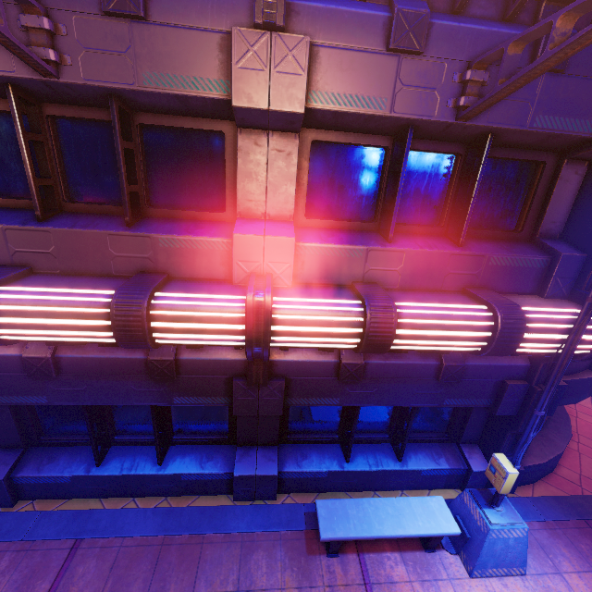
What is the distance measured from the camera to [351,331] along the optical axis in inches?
155

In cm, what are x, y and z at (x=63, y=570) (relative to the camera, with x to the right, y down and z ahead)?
(-380, 448, 484)

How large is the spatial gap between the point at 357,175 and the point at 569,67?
111 inches

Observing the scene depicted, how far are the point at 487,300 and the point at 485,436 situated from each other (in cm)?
406

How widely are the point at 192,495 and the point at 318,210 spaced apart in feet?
20.2

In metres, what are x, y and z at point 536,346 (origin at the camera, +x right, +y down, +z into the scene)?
(3.48, 0.73, 4.29)

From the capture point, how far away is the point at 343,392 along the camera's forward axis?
213 inches

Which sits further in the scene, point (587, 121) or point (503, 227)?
point (503, 227)

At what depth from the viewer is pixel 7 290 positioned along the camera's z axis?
3.59 m

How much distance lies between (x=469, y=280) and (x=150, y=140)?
532cm

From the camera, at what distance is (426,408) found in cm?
664

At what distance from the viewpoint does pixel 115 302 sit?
3.54 metres

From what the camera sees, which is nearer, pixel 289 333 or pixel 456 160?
pixel 289 333

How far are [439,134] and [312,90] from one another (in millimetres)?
1964

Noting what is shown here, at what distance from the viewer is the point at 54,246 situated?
407 cm

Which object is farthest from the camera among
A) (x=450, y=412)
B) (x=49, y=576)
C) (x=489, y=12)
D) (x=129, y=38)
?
(x=450, y=412)

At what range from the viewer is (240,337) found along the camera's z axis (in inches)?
152

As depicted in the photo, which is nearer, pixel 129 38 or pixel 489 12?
pixel 129 38

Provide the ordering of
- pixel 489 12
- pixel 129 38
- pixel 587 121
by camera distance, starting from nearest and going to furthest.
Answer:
pixel 129 38, pixel 489 12, pixel 587 121

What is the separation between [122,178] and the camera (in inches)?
156

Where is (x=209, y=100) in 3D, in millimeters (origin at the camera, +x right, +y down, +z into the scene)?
(-1063, -2405, 3639)

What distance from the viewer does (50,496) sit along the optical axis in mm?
5789

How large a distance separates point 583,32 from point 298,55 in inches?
100
